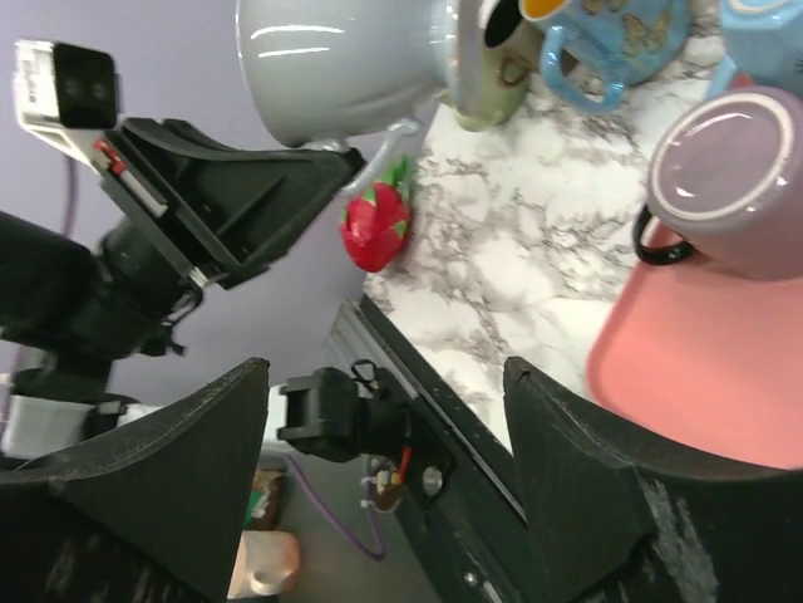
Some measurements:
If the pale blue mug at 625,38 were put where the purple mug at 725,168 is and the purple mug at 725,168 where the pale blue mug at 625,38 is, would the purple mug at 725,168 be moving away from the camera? Yes.
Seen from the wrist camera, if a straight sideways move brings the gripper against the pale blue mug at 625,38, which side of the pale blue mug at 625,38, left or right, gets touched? Left.
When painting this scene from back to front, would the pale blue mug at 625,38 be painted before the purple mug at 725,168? Yes.
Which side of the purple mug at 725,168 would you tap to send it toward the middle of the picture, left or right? Right.
